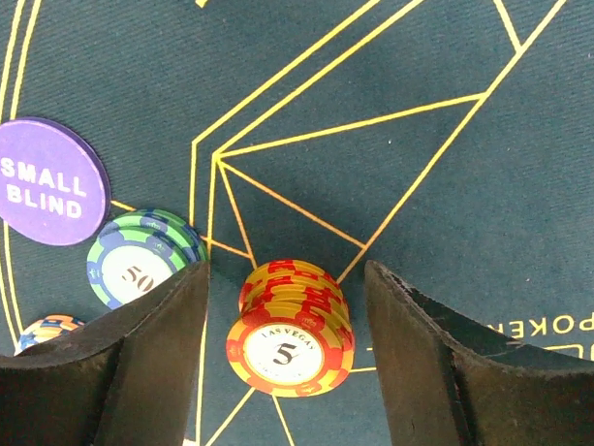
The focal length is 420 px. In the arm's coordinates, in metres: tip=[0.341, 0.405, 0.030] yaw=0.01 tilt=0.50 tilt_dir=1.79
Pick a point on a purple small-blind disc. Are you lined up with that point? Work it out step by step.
Purple small-blind disc: at (42, 172)
Spot straight below the gripper: (282, 293)
Gap right in the picture ≈ -0.084 m
Gap up in the picture ≈ 0.042 m
Picture right, in the arm's axes = (cos(yaw), sin(yaw)) = (cos(0.01), sin(0.01)) = (1.000, 0.010)
Picture up, in the arm's axes = (-sin(yaw), cos(yaw)) = (-0.010, 1.000)
Move = gap right · picture right + gap up · picture up = -0.084 · (1.000, 0.010) + 0.042 · (-0.010, 1.000) = (-0.084, 0.041) m
New position = tip + move = (0.341, 0.405) + (-0.084, 0.041) = (0.257, 0.446) m
Distance to move = √((-0.084)² + 0.041²) = 0.093 m
Lined up (within 0.02 m)? 0.093 ≥ 0.02, so no
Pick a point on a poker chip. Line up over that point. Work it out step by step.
Poker chip: at (55, 325)
Spot straight below the gripper: (282, 293)
Gap right in the picture ≈ -0.095 m
Gap up in the picture ≈ -0.024 m
Picture right, in the arm's axes = (cos(yaw), sin(yaw)) = (cos(0.01), sin(0.01)) = (1.000, 0.010)
Picture up, in the arm's axes = (-sin(yaw), cos(yaw)) = (-0.010, 1.000)
Move = gap right · picture right + gap up · picture up = -0.095 · (1.000, 0.010) + (-0.024) · (-0.010, 1.000) = (-0.095, -0.025) m
New position = tip + move = (0.341, 0.405) + (-0.095, -0.025) = (0.246, 0.380) m
Distance to move = √((-0.095)² + (-0.025)²) = 0.098 m
Lined up to begin with (within 0.02 m)? 0.098 ≥ 0.02, so no
